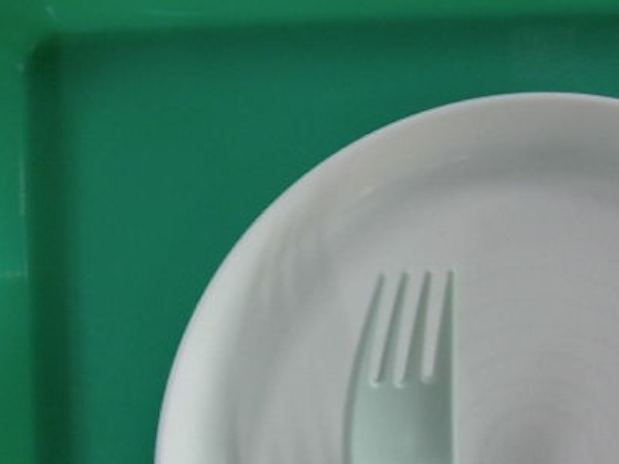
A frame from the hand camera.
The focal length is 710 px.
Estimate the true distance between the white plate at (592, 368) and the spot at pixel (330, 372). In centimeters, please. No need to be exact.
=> Approx. 7 centimeters
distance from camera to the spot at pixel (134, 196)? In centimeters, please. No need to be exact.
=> Approx. 19 centimeters
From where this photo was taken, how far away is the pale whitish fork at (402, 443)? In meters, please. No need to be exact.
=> Approx. 0.16 meters
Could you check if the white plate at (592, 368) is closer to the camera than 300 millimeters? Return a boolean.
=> True
